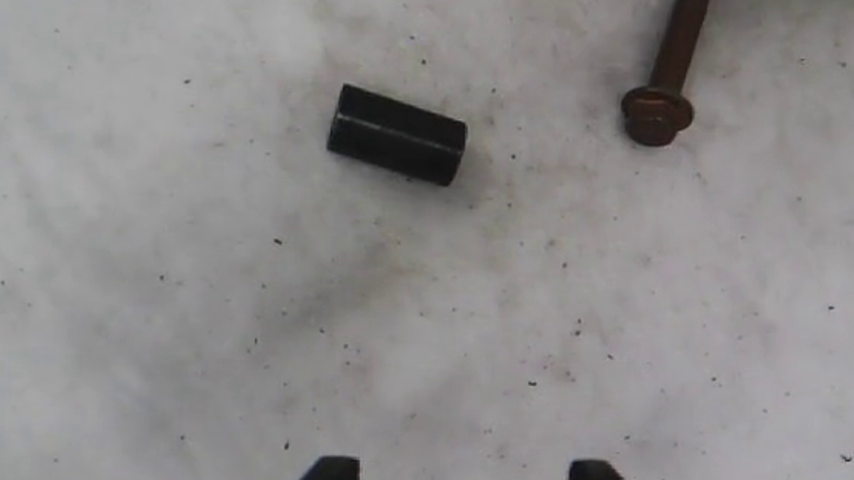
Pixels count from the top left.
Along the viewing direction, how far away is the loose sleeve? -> 19.2 centimeters.
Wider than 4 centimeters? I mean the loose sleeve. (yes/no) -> No.
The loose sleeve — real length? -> 3.3 centimeters.
